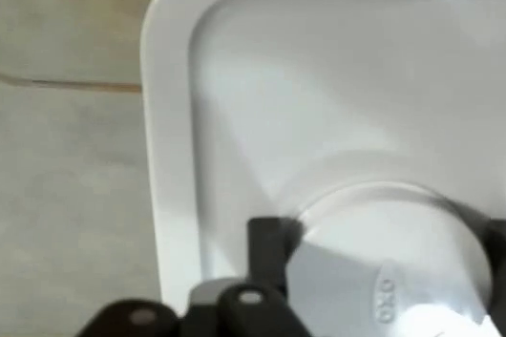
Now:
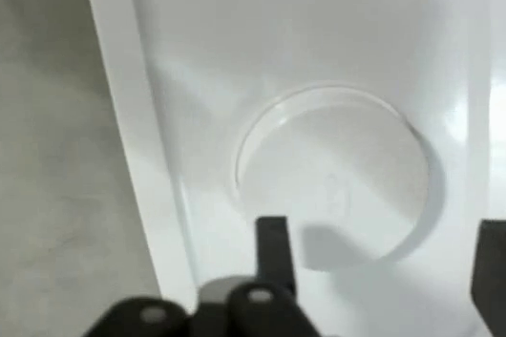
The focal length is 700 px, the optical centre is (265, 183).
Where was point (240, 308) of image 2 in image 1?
on the gripper
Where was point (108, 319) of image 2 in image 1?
on the gripper
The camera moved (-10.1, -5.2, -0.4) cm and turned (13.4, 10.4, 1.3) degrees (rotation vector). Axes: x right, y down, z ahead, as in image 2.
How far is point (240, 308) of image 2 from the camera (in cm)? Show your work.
Same point in image 1: it moves with the camera, so can't triangulate
Estimated depth ≈ 12.0 cm
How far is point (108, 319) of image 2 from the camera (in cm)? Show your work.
Same point in image 1: it moves with the camera, so can't triangulate
Estimated depth ≈ 11.5 cm
